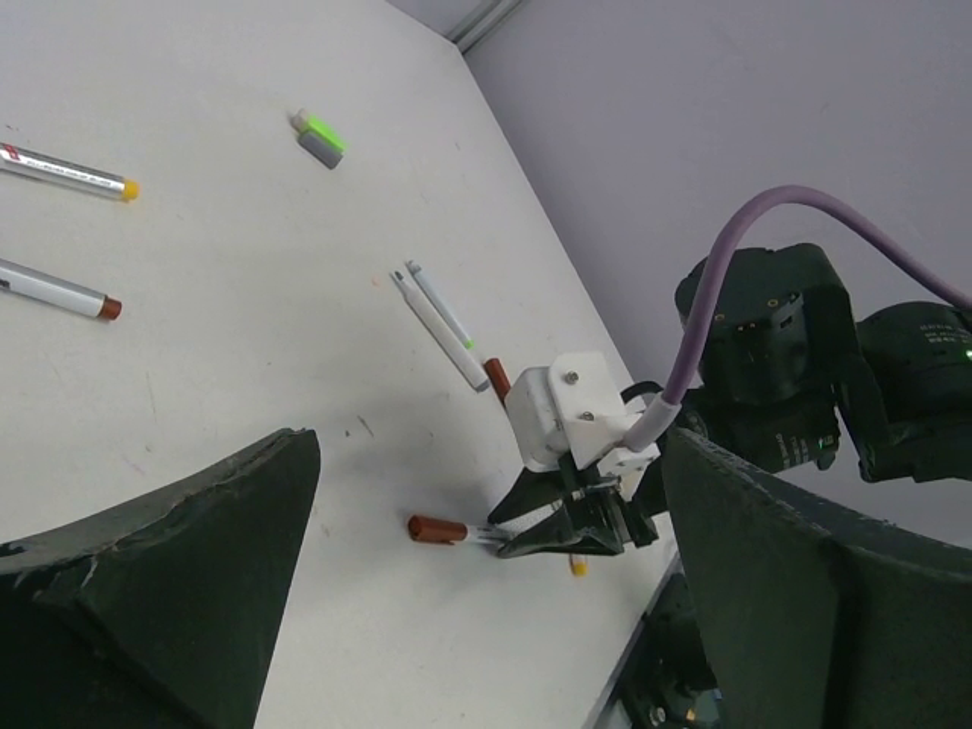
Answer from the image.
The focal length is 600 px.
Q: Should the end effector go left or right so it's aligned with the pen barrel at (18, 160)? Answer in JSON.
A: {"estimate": "left"}
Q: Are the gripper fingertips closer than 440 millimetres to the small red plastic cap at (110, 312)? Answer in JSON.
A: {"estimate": true}
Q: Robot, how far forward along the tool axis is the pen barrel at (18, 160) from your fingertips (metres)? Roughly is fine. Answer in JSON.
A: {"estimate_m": 0.14}
